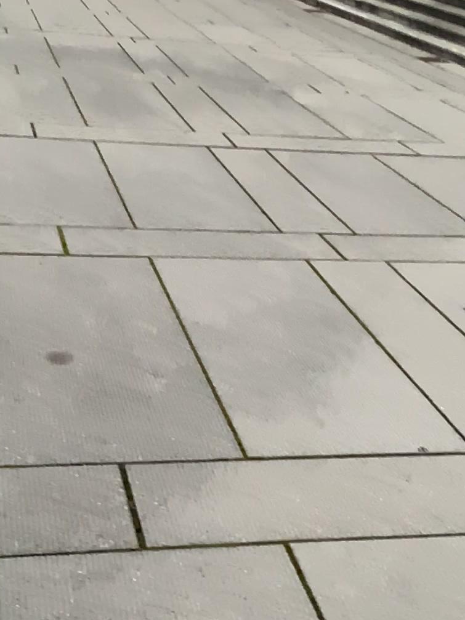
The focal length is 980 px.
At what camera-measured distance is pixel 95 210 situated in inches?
186

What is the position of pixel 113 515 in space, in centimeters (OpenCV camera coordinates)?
(-31, 53, 253)

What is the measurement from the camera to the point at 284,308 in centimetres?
395

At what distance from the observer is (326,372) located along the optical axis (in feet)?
11.3

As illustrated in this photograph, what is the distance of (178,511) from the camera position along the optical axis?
8.48 feet

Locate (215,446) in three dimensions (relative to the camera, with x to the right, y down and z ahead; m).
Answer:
(-0.05, 0.41, 2.91)

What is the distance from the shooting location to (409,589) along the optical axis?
7.84 feet

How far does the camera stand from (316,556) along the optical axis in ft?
8.11

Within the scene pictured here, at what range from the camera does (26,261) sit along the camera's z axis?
4076 millimetres

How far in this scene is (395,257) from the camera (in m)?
4.67

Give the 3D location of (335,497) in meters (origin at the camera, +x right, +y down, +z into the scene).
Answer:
(0.29, 0.52, 2.74)

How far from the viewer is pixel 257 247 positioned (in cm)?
455
